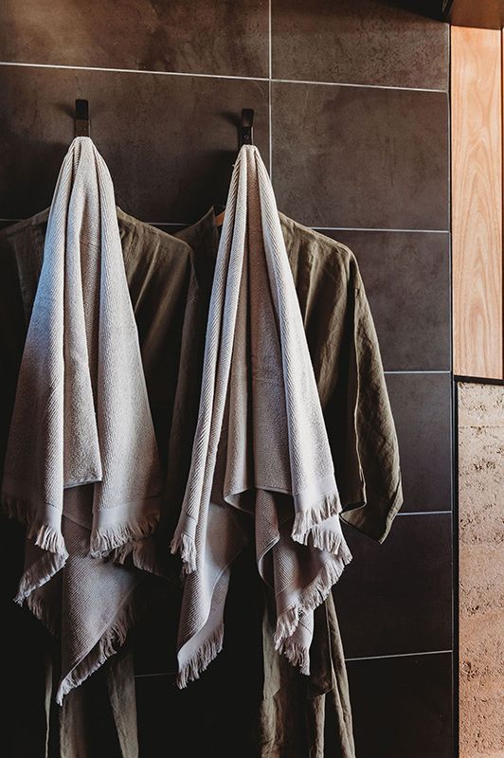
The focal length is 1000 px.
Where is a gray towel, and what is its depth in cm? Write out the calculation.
Location: (255, 442)
Opposite edges: (255, 150), (278, 646)
Span in the image = √((278 − 255)² + (646 − 150)²) = 497 px
Real span ≈ 85.7 cm
Depth = focal length × real span / span in the image = 1000 × 85.7 / 497 = 172.4 cm
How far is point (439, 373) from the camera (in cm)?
205.7
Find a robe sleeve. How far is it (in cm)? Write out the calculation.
Location: (362, 422)
Opposite edges: (348, 251), (373, 538)
Span in the image = √((373 − 348)² + (538 − 251)²) = 288 px
Real span ≈ 52.9 cm
Depth = focal length × real span / span in the image = 1000 × 52.9 / 288 = 183.7 cm
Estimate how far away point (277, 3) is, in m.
1.993
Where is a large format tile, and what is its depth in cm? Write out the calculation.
Location: (361, 156)
Opposite edges: (274, 135), (446, 175)
Span in the image = √((446 − 274)² + (175 − 135)²) = 177 px
Real span ≈ 35.7 cm
Depth = focal length × real span / span in the image = 1000 × 35.7 / 177 = 201.7 cm
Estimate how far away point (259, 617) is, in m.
1.826
